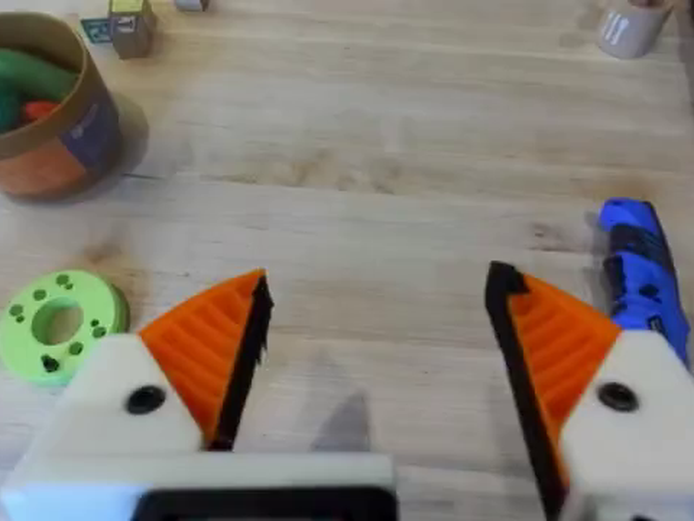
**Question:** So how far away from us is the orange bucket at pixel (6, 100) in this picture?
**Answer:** 16.4 inches.

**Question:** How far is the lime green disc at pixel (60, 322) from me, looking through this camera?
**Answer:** 17.0 inches.

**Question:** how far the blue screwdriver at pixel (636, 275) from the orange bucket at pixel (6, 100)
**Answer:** 20.0 inches.

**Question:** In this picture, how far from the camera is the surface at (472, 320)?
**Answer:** 16.8 inches.

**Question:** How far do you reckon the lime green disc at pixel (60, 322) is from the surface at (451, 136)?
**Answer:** 14.9 inches.

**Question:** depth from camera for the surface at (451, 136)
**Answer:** 20.0 inches.

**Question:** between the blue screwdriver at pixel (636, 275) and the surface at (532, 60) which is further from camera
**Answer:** The surface at (532, 60).

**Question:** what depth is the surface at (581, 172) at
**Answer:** 19.2 inches.

